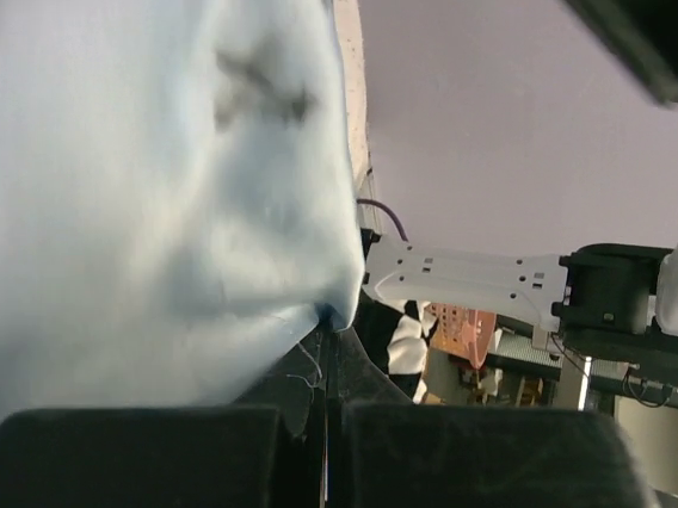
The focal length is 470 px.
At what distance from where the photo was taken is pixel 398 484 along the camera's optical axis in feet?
0.11

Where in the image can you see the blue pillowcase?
[129, 181]

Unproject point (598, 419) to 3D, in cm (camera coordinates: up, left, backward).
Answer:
(-1.2, -1.9, -3.4)

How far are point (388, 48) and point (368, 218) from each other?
0.941ft

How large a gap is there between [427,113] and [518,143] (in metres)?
0.14

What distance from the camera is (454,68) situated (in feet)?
2.17

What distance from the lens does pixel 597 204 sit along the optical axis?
69.0cm

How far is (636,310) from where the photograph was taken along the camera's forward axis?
1.283ft

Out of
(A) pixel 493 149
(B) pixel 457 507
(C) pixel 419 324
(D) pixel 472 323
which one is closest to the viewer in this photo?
(B) pixel 457 507

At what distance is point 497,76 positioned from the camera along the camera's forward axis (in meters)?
0.64

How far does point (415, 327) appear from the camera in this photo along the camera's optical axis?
830 mm

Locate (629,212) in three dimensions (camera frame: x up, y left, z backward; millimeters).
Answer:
(59, -420, -675)

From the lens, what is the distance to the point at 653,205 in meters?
0.65

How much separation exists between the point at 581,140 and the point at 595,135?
1.7 centimetres

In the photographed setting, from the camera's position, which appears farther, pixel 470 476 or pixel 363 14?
pixel 363 14

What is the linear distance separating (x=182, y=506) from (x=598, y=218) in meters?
0.79

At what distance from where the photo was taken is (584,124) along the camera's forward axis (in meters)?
0.63

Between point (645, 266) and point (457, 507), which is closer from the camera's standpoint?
point (457, 507)
